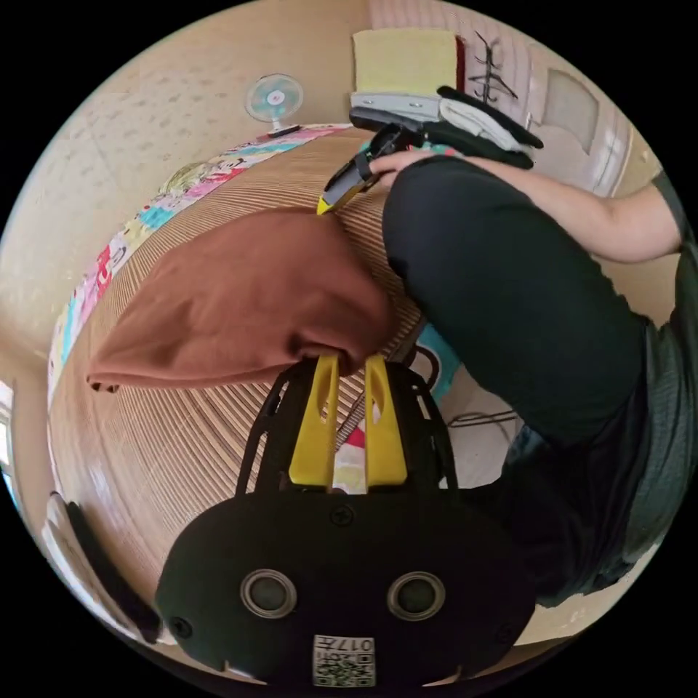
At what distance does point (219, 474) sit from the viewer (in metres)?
0.190

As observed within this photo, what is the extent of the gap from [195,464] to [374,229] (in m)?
0.472

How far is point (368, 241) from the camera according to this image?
332 mm

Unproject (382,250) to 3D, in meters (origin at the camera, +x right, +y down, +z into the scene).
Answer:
(0.054, -0.180, 0.322)

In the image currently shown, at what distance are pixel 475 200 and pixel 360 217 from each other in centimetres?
28.0

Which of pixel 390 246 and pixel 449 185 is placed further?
pixel 390 246

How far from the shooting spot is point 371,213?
1.194 feet

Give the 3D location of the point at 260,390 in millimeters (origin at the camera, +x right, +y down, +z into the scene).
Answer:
(-110, 41, 233)

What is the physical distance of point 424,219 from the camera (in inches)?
6.66

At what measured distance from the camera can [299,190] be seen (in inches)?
16.91

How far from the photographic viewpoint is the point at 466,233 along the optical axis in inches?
5.85

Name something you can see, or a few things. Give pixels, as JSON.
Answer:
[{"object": "fan", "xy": [274, 99]}, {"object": "brown pants", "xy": [240, 305]}]

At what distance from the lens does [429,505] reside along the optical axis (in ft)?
0.155

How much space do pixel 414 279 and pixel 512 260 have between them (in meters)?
0.110

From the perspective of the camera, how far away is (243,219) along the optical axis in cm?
28.9

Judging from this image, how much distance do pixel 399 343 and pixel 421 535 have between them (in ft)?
0.745

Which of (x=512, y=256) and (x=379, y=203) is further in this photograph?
(x=379, y=203)
